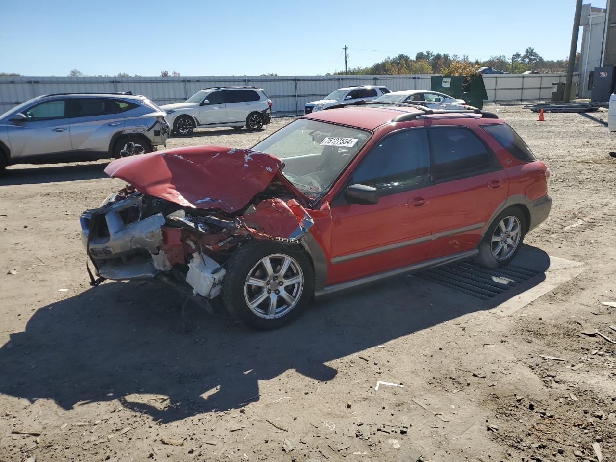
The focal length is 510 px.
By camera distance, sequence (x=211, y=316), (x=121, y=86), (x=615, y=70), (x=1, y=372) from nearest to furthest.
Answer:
(x=1, y=372), (x=211, y=316), (x=121, y=86), (x=615, y=70)

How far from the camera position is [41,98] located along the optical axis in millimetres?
11367

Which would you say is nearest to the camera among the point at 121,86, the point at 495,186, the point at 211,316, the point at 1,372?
the point at 1,372

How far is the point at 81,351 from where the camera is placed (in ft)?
12.8

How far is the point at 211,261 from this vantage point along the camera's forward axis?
3986mm

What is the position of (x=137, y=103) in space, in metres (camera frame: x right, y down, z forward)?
(-4.05, -3.04, 12.16)

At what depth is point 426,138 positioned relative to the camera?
4.99 metres

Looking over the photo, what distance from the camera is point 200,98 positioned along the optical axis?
21016mm

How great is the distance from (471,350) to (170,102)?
25377 millimetres

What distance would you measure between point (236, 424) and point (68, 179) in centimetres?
983

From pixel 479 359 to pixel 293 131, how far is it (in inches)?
116

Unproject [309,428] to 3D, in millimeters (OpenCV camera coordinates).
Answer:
(10, 1176, 3047)

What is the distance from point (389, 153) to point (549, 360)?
2.18 meters

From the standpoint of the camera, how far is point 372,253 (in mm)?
4602

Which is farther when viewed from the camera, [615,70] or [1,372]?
[615,70]

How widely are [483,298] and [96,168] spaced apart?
1074 cm

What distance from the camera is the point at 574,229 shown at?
7.02 m

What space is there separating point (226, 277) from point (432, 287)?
231cm

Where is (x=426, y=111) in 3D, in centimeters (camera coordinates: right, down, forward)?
(120, -121, 518)

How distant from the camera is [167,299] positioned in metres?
4.75

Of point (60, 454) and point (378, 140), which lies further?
point (378, 140)

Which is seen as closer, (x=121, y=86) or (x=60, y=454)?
(x=60, y=454)

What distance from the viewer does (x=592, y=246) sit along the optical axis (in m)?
6.32
